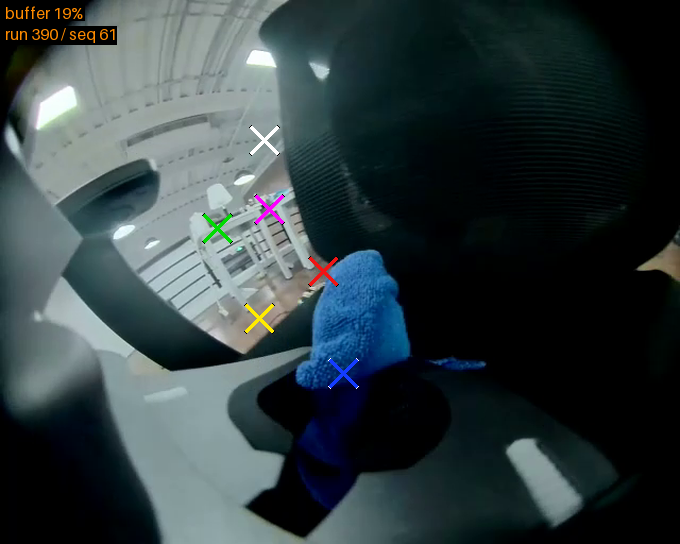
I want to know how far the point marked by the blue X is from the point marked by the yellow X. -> 1.24m
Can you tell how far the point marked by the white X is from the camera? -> 3.25m
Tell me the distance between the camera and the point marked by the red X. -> 1.40m
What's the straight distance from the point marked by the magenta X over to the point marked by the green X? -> 0.57m
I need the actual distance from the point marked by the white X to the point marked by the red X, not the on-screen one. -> 4.29m
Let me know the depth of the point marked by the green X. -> 1.02m
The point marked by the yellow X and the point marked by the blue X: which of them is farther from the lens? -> the point marked by the yellow X
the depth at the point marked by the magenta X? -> 1.45m
